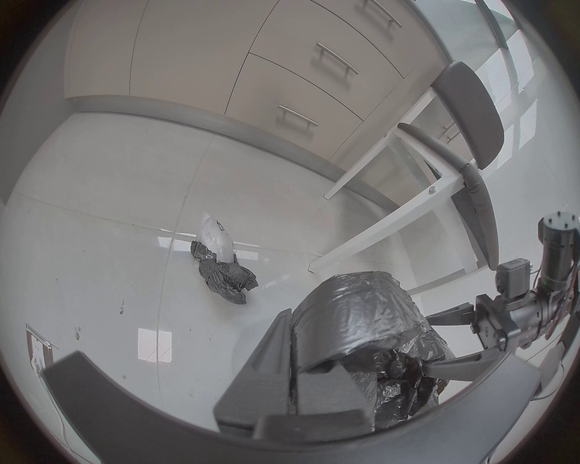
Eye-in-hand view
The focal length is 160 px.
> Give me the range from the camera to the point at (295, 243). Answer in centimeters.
Around 48.4 cm
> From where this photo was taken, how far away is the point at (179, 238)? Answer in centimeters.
Around 31.4 cm
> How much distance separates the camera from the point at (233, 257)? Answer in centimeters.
Around 32.4 cm
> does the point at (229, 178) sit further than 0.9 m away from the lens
No
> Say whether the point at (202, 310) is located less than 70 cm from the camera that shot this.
Yes
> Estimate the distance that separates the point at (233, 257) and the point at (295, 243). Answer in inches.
Around 8.4 in
